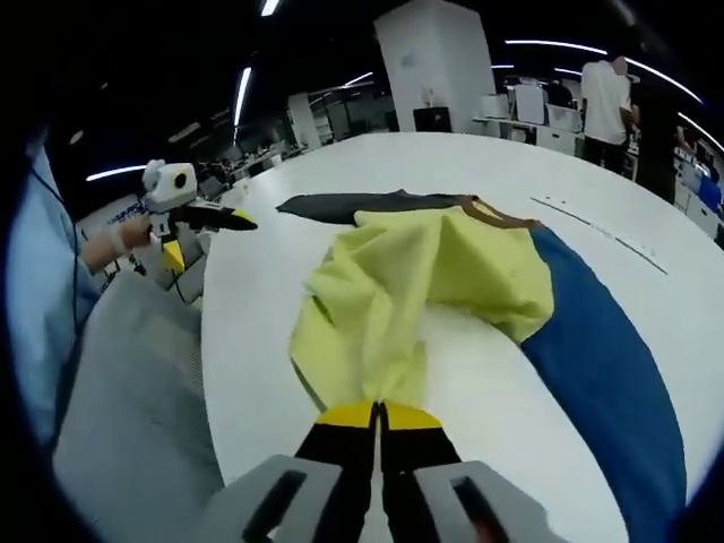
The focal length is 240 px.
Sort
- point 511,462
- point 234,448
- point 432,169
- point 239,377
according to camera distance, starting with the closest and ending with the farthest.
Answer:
point 511,462 < point 234,448 < point 239,377 < point 432,169

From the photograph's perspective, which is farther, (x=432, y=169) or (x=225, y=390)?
(x=432, y=169)

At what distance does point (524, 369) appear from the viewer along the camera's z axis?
149mm

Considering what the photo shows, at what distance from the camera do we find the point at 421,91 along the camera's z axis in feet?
6.68

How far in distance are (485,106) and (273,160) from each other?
6.896ft

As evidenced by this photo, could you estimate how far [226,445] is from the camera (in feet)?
0.48

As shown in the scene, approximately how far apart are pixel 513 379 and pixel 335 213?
1.271 feet

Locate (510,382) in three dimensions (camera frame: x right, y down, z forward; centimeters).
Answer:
(10.1, 7.0, 14.6)

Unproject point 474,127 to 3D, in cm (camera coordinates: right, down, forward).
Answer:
(114.5, -184.1, 208.6)

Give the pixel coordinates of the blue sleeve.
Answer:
[600, 351]

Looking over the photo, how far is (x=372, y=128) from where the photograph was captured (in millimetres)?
4168

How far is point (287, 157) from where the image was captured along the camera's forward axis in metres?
4.48

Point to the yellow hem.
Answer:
(362, 351)

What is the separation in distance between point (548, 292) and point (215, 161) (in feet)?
20.17

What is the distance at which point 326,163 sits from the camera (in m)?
0.89

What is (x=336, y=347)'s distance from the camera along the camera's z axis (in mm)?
187

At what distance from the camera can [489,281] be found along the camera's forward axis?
0.589ft

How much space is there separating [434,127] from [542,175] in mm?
2216

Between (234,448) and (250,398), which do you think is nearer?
(234,448)
